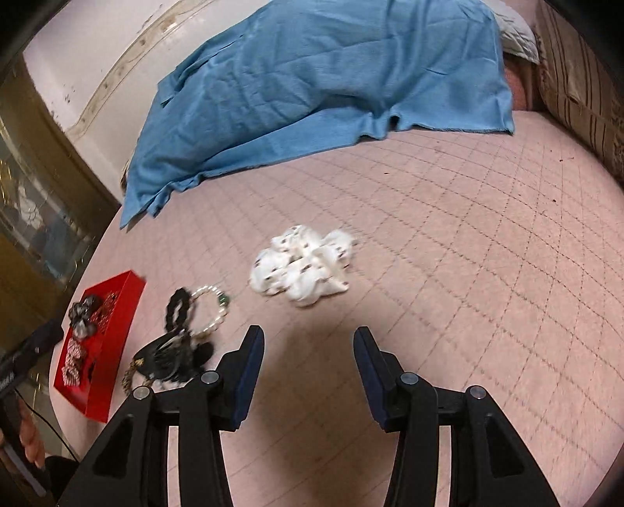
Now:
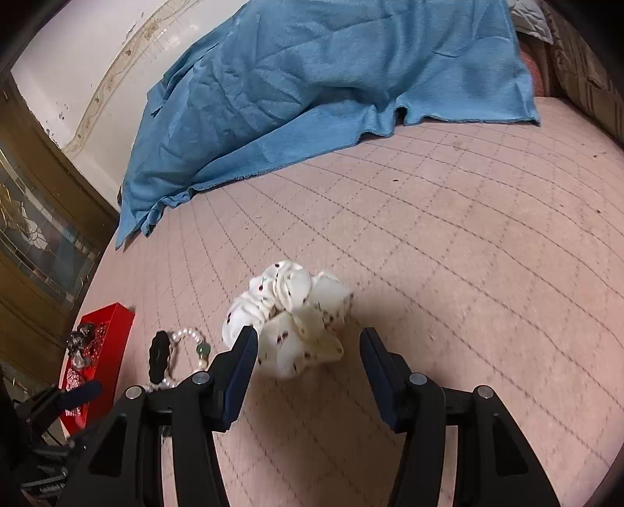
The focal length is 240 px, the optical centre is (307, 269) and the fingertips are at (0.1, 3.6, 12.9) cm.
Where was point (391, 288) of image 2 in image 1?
[381, 246]
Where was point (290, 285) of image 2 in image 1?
[307, 240]
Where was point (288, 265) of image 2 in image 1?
[303, 227]
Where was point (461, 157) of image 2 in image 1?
[440, 158]
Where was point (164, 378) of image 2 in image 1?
[182, 329]
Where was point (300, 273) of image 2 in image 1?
[314, 233]
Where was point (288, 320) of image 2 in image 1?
[306, 261]
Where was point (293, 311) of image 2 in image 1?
[310, 255]
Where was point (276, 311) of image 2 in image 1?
[295, 259]
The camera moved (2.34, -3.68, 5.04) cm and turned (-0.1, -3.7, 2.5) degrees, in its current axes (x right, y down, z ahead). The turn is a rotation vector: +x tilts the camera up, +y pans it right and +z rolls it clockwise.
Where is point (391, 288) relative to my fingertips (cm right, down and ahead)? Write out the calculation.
Same point in image 1: (381, 246)
Lens distortion: small
With the camera's turn undone = (381, 246) rotated by (0.1, 3.7, -2.5) degrees = (397, 241)
Shift in y = 241 - 288 = -47 px
Pixels from centre = 241 - 269 = -28 px
Depth = (focal length · move down - pixels from centre · move ahead) / shift = (240 · (-3.68) - (-28) · 5.04) / (-47) = (-883.2 - (-141.12)) / (-47) = -742.08 / (-47) = 15.8 cm
Right of the camera ≈ 5.8 cm
Down from the camera ≈ 1.3 cm
From the fingertips = (right, down, depth) - fingertips = (5.8, 1.3, 15.8) - (0.1, 3.6, 12.9) = (5.7, -2.3, 2.9) cm
Between the fingers? no
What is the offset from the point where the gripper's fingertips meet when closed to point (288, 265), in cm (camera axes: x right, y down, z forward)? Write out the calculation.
Same point in image 1: (303, 227)
Lens distortion: small
With the camera's turn undone = (303, 227) rotated by (0.1, 3.7, -2.5) degrees = (317, 226)
Shift in y = 226 - 265 = -39 px
Pixels from centre = 226 - 269 = -43 px
Depth = (focal length · move down - pixels from centre · move ahead) / shift = (240 · (-3.68) - (-43) · 5.04) / (-39) = (-883.2 - (-216.72)) / (-39) = -666.48 / (-39) = 17.1 cm
Right of the camera = (x - centre x) · depth / focal length = (288 - 307) · 17.1 / 240 = -1.4 cm
Down from the camera = (y - centre y) · depth / focal length = (265 - 269) · 17.1 / 240 = -0.3 cm
From the fingertips = (right, down, depth) - fingertips = (-1.4, -0.3, 17.1) - (0.1, 3.6, 12.9) = (-1.5, -3.9, 4.2) cm
Between the fingers? no
